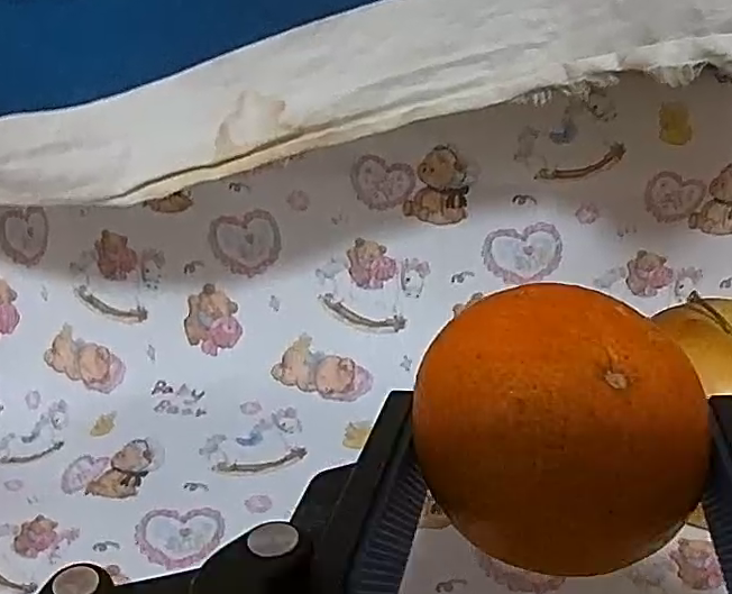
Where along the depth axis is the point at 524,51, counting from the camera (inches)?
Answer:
8.4 in.
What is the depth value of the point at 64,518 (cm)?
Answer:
26.5 cm.
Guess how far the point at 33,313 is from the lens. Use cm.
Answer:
34.7 cm.
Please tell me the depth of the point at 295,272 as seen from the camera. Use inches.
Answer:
13.1 in.
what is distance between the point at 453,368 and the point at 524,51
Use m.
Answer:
0.150 m.
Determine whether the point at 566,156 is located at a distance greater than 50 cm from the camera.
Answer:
Nope.
